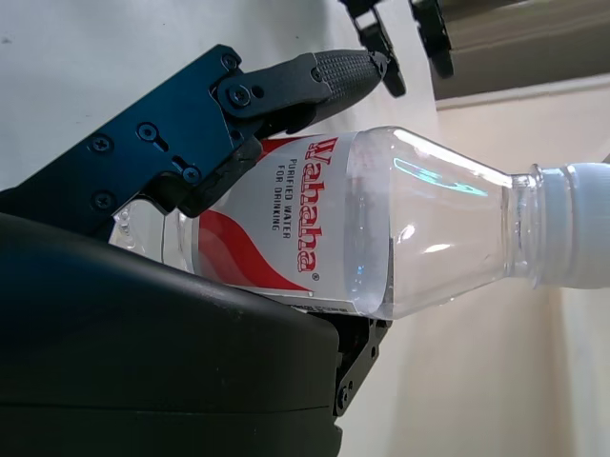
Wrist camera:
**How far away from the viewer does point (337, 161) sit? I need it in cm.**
9.2 cm

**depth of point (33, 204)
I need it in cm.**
6.1 cm

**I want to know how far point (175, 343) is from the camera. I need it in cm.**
5.8 cm

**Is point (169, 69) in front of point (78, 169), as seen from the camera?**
nope

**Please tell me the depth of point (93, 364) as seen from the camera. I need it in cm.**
5.1 cm

